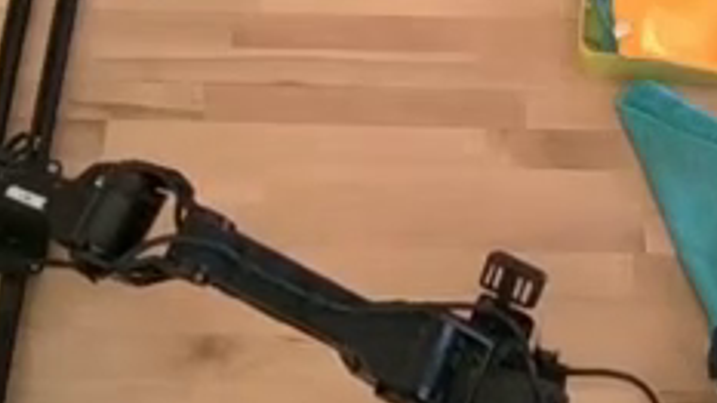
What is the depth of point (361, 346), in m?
0.723
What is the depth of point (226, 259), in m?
0.704
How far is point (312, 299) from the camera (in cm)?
72.1
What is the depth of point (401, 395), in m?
0.730
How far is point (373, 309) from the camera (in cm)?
73.4
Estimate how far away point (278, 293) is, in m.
0.712
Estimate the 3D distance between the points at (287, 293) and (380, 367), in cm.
8.7
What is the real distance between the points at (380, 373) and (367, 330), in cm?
3.2
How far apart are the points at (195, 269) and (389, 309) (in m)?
0.148
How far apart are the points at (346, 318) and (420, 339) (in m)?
0.058
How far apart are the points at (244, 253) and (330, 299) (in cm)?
7.3
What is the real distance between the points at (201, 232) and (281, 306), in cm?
7.9
